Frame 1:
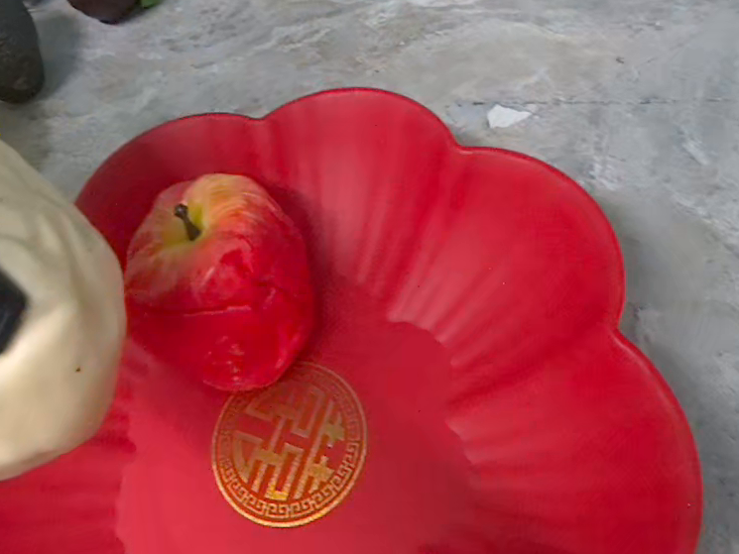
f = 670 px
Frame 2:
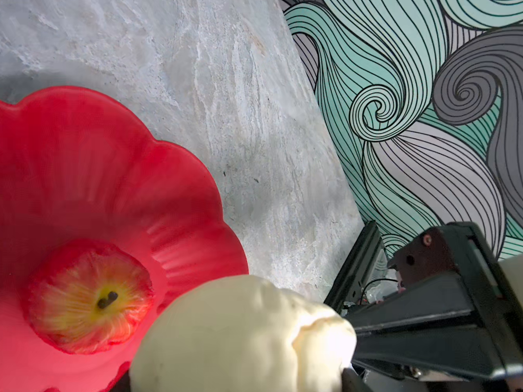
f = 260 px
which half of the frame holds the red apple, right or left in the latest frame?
left
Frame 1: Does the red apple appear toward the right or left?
left
